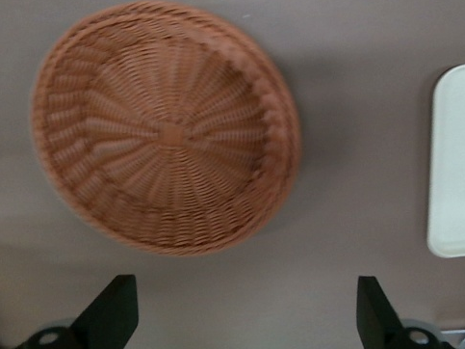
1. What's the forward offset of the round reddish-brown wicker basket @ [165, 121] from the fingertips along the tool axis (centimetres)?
Around 29.6 centimetres forward.
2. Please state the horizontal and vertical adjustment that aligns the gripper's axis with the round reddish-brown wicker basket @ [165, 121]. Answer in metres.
To line the gripper up with the round reddish-brown wicker basket @ [165, 121] in its own frame, it should move 0.121 metres left and 0.051 metres up.
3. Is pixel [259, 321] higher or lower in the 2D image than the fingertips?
In the 2D image, pixel [259, 321] appears lower than the fingertips.
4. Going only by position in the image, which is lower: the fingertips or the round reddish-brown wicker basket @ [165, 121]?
In the image, the fingertips appear lower than the round reddish-brown wicker basket @ [165, 121].
